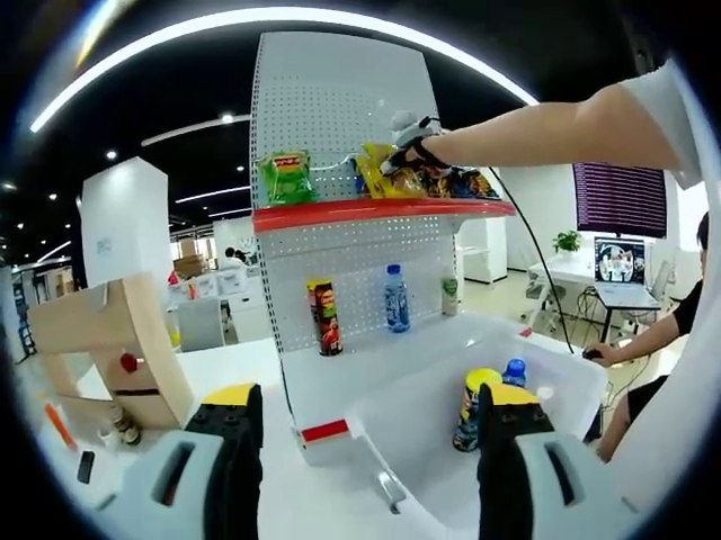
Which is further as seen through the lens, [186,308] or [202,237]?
[202,237]

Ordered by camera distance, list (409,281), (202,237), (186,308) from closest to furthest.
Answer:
1. (409,281)
2. (186,308)
3. (202,237)

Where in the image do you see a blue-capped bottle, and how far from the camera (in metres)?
[514, 371], 0.373 metres

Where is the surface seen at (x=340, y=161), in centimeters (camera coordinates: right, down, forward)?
(-8.7, -35.0, 67.8)

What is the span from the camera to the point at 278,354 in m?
0.647

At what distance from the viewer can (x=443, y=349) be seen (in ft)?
1.936

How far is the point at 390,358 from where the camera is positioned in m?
0.584

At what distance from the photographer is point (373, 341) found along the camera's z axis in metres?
0.689

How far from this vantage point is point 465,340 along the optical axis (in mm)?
613

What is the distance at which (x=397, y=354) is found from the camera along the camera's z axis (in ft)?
1.949

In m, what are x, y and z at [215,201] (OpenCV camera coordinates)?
(-3.727, -1.751, 4.731)

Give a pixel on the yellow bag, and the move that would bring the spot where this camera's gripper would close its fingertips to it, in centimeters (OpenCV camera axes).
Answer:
(375,183), offset (2.1, -28.4, 46.3)

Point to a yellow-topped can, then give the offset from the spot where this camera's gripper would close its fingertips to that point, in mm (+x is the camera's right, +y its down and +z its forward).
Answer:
(472,407), offset (196, 200, 237)

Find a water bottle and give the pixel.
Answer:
[395,298]

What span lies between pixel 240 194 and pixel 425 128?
5.591 m

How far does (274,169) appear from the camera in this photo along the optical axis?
0.424 m

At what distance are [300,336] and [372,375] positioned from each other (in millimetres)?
282

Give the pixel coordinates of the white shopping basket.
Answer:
[563, 405]

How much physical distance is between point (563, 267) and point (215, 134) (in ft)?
15.059

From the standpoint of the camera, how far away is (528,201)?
396.7 centimetres

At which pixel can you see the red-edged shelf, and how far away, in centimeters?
[338, 214], 39.6 centimeters

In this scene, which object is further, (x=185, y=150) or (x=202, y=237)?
(x=202, y=237)

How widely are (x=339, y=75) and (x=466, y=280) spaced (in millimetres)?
4558
